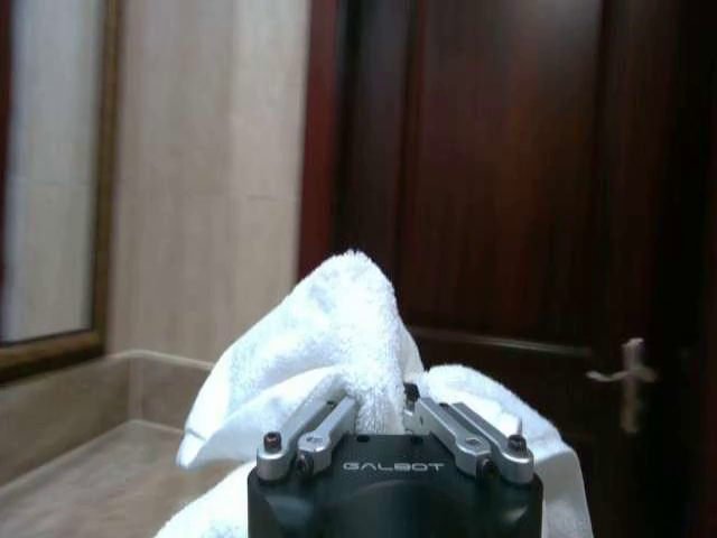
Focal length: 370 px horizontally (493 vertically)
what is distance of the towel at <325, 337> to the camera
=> About 20.1 cm
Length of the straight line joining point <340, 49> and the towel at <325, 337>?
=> About 65.6 cm
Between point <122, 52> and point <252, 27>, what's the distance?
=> About 26.5 cm
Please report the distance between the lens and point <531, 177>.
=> About 76.9 cm
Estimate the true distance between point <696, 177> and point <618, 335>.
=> About 25.8 cm
